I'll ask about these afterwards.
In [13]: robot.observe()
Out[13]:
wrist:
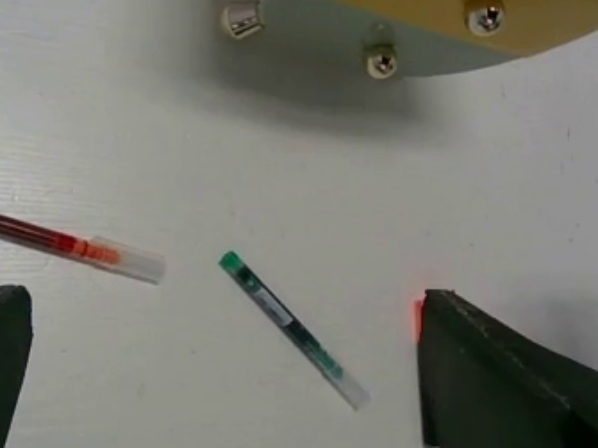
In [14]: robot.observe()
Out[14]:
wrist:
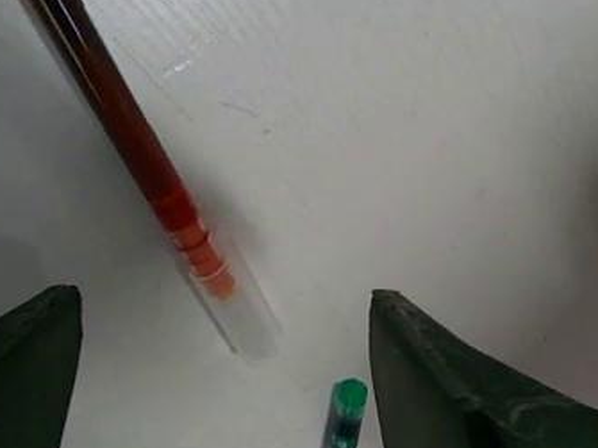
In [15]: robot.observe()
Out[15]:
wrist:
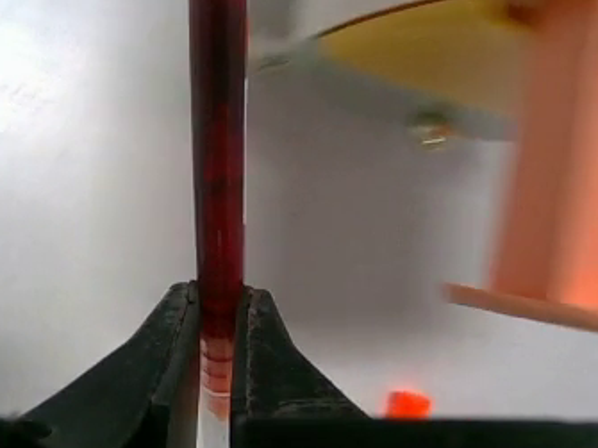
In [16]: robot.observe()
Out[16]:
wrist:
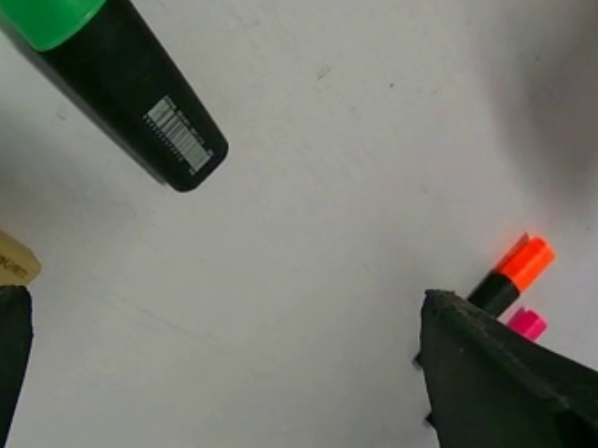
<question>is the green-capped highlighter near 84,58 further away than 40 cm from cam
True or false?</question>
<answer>false</answer>
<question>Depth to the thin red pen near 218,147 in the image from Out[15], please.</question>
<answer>12.2 cm</answer>
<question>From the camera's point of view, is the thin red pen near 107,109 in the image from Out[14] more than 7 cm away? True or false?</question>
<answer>true</answer>
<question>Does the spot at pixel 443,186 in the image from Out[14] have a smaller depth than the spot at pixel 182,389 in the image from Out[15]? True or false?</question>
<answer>false</answer>
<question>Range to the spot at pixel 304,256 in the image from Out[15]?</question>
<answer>40.6 cm</answer>
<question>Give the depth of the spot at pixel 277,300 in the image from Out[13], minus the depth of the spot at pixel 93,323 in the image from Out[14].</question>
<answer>25.4 cm</answer>
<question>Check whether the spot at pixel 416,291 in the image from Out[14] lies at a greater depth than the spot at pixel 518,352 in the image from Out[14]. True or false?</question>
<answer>false</answer>
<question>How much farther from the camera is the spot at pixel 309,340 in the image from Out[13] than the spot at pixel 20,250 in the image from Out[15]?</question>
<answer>13.7 cm</answer>
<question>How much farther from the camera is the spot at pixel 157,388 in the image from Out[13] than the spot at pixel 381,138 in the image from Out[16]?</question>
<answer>8.4 cm</answer>
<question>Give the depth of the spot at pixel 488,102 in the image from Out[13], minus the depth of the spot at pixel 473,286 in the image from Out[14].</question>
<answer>38.2 cm</answer>
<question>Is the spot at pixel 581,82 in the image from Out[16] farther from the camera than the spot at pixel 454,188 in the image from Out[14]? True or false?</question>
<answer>true</answer>
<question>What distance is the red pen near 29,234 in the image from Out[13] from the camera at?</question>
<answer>34.3 cm</answer>
